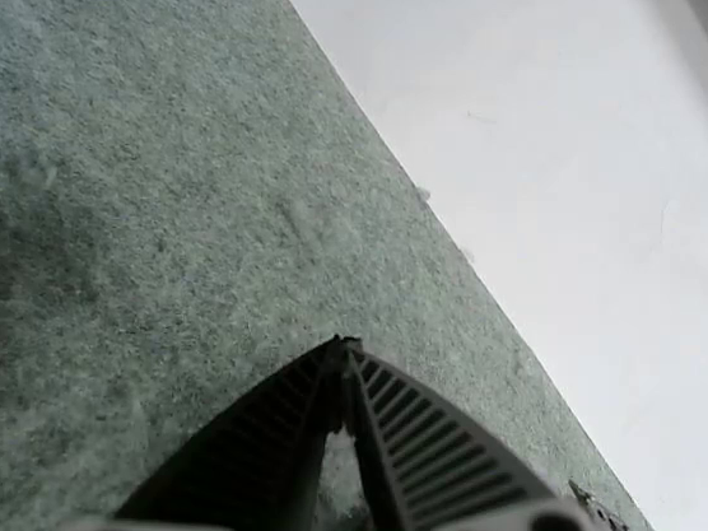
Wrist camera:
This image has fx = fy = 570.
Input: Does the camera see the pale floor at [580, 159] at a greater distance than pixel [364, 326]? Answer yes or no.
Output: yes
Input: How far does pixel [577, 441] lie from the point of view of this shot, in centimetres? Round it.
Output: 47cm
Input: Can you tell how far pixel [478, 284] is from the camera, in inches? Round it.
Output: 18in
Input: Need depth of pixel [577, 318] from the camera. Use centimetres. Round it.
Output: 47cm
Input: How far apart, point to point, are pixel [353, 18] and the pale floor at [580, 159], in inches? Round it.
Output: 8in
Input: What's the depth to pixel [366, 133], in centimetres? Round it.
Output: 43cm
